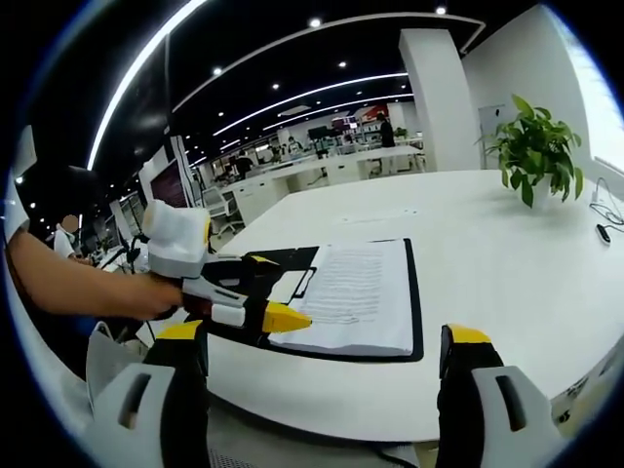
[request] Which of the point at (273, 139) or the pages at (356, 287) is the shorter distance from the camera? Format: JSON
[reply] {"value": "pages at (356, 287)"}
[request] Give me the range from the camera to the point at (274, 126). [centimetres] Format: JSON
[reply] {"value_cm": 562}
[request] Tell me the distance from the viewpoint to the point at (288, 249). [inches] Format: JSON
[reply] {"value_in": 23}
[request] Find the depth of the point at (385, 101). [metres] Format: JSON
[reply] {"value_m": 5.43}
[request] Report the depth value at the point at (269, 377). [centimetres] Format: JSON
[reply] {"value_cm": 24}
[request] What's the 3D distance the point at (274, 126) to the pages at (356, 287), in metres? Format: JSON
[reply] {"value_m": 6.53}
